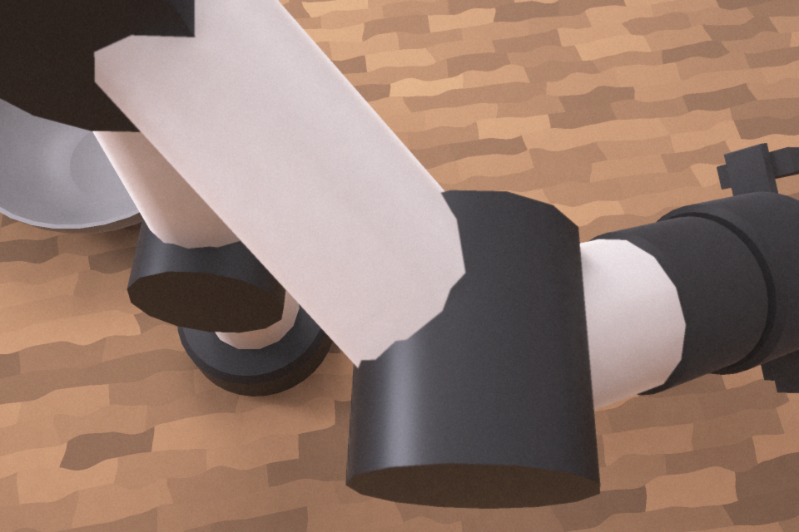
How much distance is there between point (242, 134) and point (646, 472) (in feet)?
1.197

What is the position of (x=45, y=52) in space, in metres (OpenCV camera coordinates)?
(-0.100, -0.060, 0.206)

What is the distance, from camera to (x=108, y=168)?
0.559m

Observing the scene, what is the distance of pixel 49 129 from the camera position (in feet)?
1.855

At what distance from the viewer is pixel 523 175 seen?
22.01 inches

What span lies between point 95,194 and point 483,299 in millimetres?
427

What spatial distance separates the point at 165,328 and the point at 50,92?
30.3 cm

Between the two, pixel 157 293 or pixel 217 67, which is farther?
pixel 157 293

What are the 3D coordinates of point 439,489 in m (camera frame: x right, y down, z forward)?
(0.012, 0.068, 0.224)

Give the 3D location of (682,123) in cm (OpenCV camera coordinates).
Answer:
(22.5, -11.3, 58.0)

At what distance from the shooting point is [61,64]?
210mm

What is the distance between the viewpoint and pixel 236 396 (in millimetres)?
482

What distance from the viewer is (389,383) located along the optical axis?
208mm

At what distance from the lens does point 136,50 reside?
200 mm

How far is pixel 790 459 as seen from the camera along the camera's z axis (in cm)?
46.3

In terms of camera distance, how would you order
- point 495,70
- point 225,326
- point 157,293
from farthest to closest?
point 495,70 → point 225,326 → point 157,293

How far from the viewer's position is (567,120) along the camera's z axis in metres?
0.582

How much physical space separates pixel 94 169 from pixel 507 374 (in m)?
0.457

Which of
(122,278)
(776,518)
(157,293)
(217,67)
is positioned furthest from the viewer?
(122,278)

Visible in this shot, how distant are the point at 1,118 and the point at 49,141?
36 mm

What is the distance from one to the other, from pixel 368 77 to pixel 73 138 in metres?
0.238

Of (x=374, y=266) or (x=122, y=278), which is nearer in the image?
(x=374, y=266)
